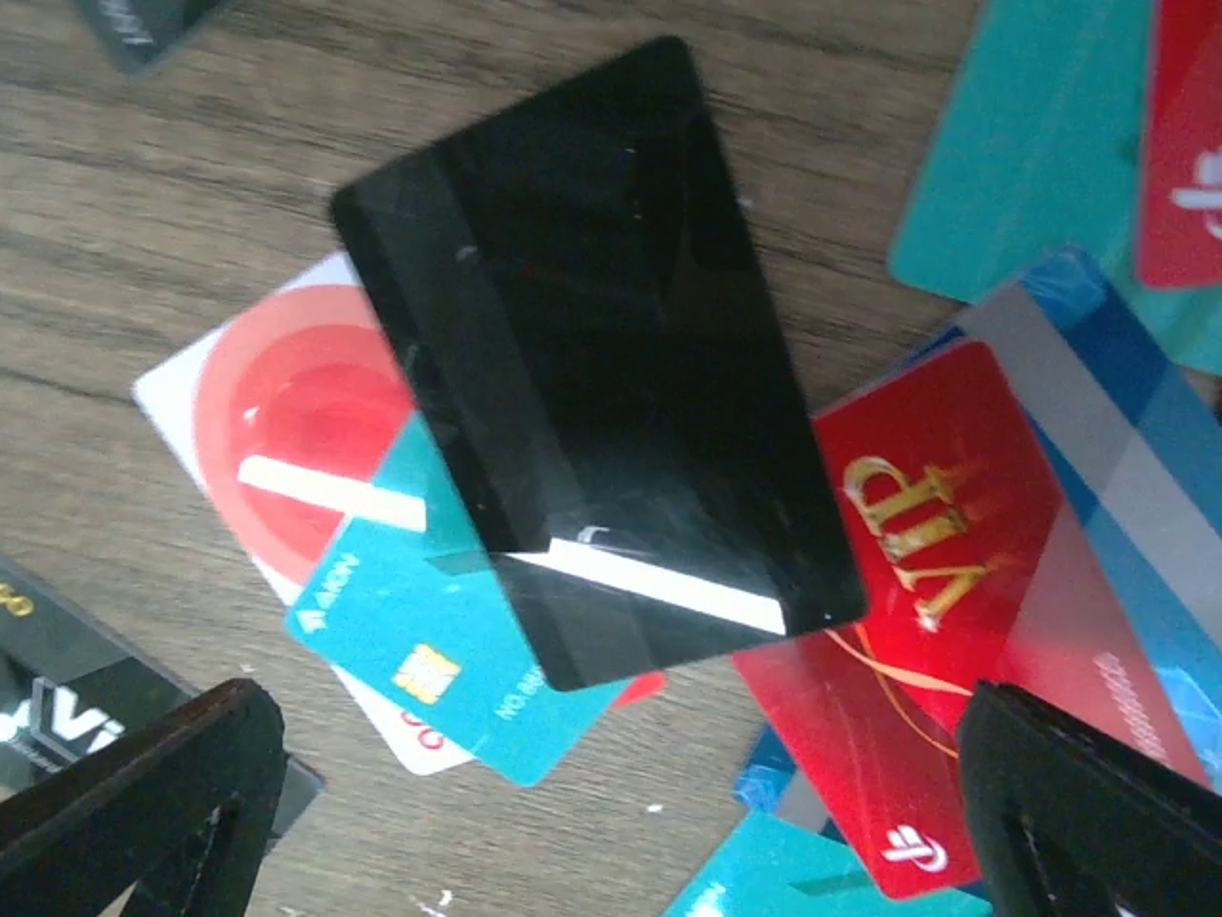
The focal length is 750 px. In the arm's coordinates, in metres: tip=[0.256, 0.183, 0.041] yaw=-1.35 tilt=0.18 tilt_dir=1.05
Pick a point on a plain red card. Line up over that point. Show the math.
Plain red card: pixel (1180, 148)
Where the gripper would land: (640, 624)
Gap right in the picture ≈ 0.064 m
Gap up in the picture ≈ 0.070 m
Picture right, in the arm's axes = (cos(yaw), sin(yaw)) = (cos(-1.35), sin(-1.35)) = (0.219, -0.976)
Picture up, in the arm's axes = (-sin(yaw), cos(yaw)) = (0.976, 0.219)
Move = gap right · picture right + gap up · picture up = 0.064 · (0.219, -0.976) + 0.070 · (0.976, 0.219) = (0.082, -0.047) m
Goal = tip + move = (0.256, 0.183) + (0.082, -0.047) = (0.338, 0.136) m
Length of the move = √(0.082² + (-0.047)²) = 0.095 m
Lined up before the move (within 0.02 m)? 0.095 ≥ 0.02, so no
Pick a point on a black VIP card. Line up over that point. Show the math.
Black VIP card: pixel (558, 266)
Where the gripper would land: (640, 624)
Gap right in the picture ≈ -0.012 m
Gap up in the picture ≈ 0.056 m
Picture right, in the arm's axes = (cos(yaw), sin(yaw)) = (cos(-1.35), sin(-1.35)) = (0.219, -0.976)
Picture up, in the arm's axes = (-sin(yaw), cos(yaw)) = (0.976, 0.219)
Move = gap right · picture right + gap up · picture up = -0.012 · (0.219, -0.976) + 0.056 · (0.976, 0.219) = (0.052, 0.024) m
Goal = tip + move = (0.256, 0.183) + (0.052, 0.024) = (0.308, 0.207) m
Length of the move = √(0.052² + 0.024²) = 0.057 m
Lined up before the move (within 0.02 m)? 0.057 ≥ 0.02, so no
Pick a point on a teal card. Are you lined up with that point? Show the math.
Teal card: pixel (1028, 172)
Where the gripper would land: (640, 624)
Gap right in the picture ≈ 0.048 m
Gap up in the picture ≈ 0.067 m
Picture right, in the arm's axes = (cos(yaw), sin(yaw)) = (cos(-1.35), sin(-1.35)) = (0.219, -0.976)
Picture up, in the arm's axes = (-sin(yaw), cos(yaw)) = (0.976, 0.219)
Move = gap right · picture right + gap up · picture up = 0.048 · (0.219, -0.976) + 0.067 · (0.976, 0.219) = (0.076, -0.032) m
Goal = tip + move = (0.256, 0.183) + (0.076, -0.032) = (0.332, 0.151) m
Length of the move = √(0.076² + (-0.032)²) = 0.082 m
Lined up (within 0.02 m)? 0.082 ≥ 0.02, so no
